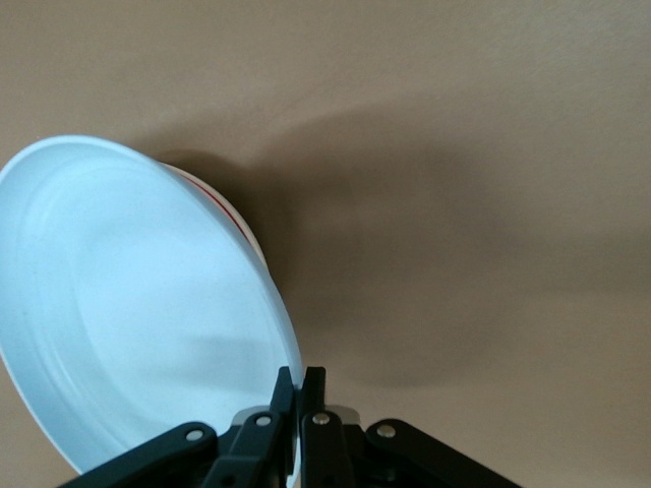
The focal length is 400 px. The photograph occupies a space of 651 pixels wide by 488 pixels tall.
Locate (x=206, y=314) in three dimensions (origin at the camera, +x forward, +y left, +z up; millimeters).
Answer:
(195, 60, -34)

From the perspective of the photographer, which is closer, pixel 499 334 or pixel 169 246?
pixel 169 246

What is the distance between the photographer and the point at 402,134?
243 mm

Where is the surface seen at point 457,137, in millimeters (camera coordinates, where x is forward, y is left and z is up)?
(235, -77, 65)

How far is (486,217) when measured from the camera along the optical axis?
9.43 inches

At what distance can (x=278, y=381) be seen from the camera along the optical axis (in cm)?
14.8

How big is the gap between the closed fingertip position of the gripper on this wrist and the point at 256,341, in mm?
37

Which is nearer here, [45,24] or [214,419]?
[214,419]

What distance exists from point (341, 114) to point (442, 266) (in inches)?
4.64

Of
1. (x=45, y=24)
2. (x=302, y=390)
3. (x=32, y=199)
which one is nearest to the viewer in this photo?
(x=302, y=390)

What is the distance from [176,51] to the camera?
26.0 centimetres

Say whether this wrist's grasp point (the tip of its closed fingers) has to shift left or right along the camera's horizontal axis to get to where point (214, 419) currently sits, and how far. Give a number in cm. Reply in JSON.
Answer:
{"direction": "left", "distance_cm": 4.9}

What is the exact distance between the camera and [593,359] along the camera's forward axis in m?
0.250

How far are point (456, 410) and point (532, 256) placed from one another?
4.93 inches

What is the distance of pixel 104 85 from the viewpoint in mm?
280

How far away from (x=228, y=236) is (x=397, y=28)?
174 mm

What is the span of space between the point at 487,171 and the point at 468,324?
0.102 m

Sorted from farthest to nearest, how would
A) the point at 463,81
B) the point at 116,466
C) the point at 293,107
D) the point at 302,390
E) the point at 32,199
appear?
the point at 293,107
the point at 463,81
the point at 32,199
the point at 302,390
the point at 116,466

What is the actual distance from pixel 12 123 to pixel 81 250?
19.5cm

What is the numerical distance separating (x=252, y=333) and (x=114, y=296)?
0.081 meters

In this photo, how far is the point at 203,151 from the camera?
0.276 metres

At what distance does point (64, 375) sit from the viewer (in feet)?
0.698

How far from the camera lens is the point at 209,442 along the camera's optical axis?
0.107m

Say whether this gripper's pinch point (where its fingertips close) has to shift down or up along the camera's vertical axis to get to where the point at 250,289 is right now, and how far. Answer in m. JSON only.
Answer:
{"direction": "up", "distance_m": 0.040}

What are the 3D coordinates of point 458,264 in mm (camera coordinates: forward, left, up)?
(253, -84, -12)

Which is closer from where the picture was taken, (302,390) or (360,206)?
(302,390)

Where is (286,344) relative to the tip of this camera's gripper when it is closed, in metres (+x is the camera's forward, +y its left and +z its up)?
(-0.021, 0.004, 0.024)
